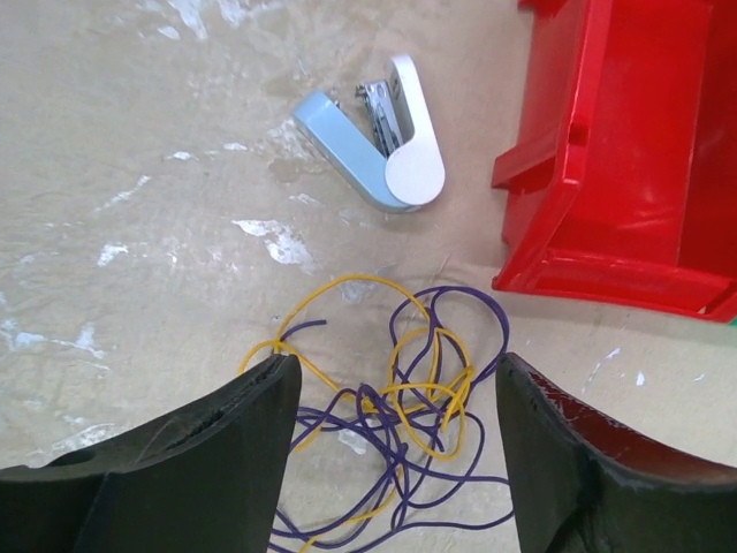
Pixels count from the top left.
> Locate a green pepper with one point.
I can't answer that: there isn't a green pepper in the photo.
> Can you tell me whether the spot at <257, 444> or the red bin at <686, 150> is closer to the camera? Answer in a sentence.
The closer one is the spot at <257, 444>.
